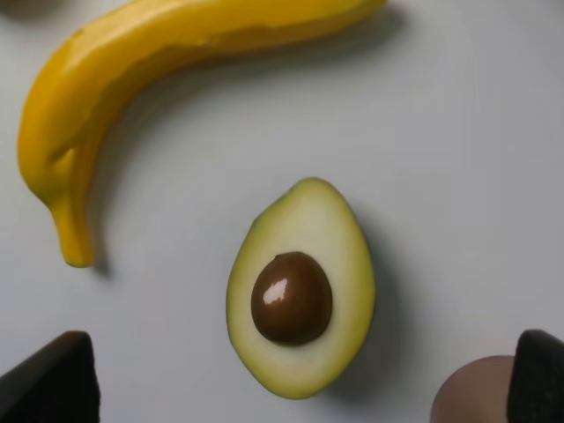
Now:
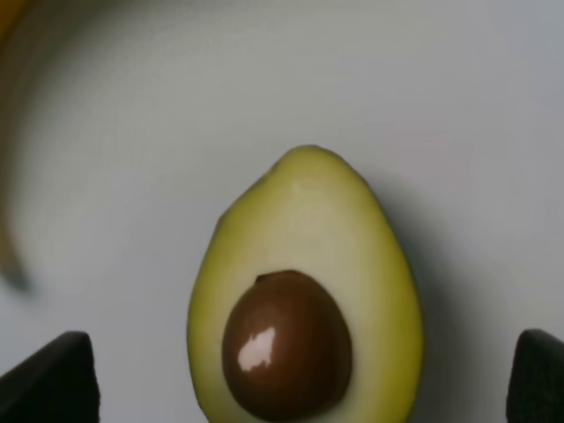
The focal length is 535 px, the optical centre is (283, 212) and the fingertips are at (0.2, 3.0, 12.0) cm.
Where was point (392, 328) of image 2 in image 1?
[359, 286]
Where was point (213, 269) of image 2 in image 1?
[247, 250]
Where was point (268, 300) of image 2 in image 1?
[283, 265]
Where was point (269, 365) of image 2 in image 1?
[282, 299]
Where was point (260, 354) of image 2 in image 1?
[277, 294]
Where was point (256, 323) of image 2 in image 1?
[276, 277]
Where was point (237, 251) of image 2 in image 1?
[263, 238]
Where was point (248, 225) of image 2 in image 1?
[271, 222]
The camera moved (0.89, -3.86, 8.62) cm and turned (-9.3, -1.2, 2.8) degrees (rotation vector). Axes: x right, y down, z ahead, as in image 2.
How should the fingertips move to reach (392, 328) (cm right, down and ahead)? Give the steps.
In image 1: (359, 286)
Lens distortion: small
Corrected for the turn = (359, 286) rotated by (9.3, 1.2, -2.8) degrees = (371, 195)
Parallax in y = 195 - 328 = -133 px
Pixels from centre = 195 - 212 = -17 px
Depth = (focal length · move down - pixels from centre · move ahead) / parallax = (535 · (-3.86) - (-17) · 8.62) / (-133) = (-2065.1 - (-146.54)) / (-133) = -1918.56 / (-133) = 14.4 cm
Right of the camera = (x - centre x) · depth / focal length = (392 - 283) · 14.4 / 535 = 2.9 cm
Down from the camera = (y - centre y) · depth / focal length = (328 - 212) · 14.4 / 535 = 3.1 cm
Offset = (right, down, depth) - fingertips = (2.9, 3.1, 14.4) - (0.2, 3.0, 12.0) = (2.7, 0.1, 2.4) cm
Between the fingers? no
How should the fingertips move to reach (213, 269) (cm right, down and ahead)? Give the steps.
In image 1: (247, 250)
Lens distortion: small
Corrected for the turn = (247, 250) rotated by (9.3, 1.2, -2.8) degrees = (258, 164)
Parallax in y = 164 - 269 = -105 px
Pixels from centre = 164 - 212 = -48 px
Depth = (focal length · move down - pixels from centre · move ahead) / parallax = (535 · (-3.86) - (-48) · 8.62) / (-105) = (-2065.1 - (-413.76)) / (-105) = -1651.34 / (-105) = 15.7 cm
Right of the camera = (x - centre x) · depth / focal length = (213 - 283) · 15.7 / 535 = -2.1 cm
Down from the camera = (y - centre y) · depth / focal length = (269 - 212) · 15.7 / 535 = 1.7 cm
Offset = (right, down, depth) - fingertips = (-2.1, 1.7, 15.7) - (0.2, 3.0, 12.0) = (-2.3, -1.3, 3.7) cm
Between the fingers? no
